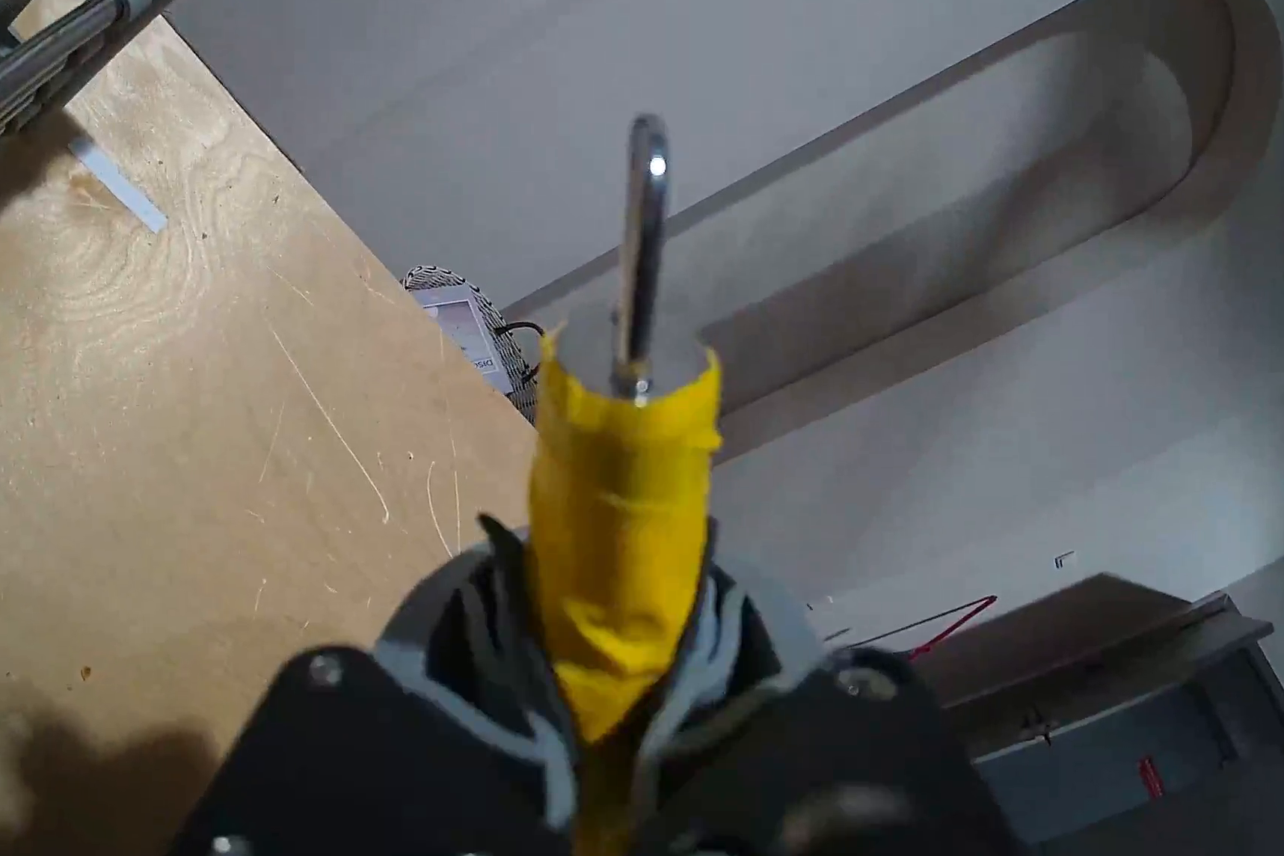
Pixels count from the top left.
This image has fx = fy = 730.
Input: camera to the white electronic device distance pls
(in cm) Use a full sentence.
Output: The white electronic device has a depth from the camera of 136 centimetres.
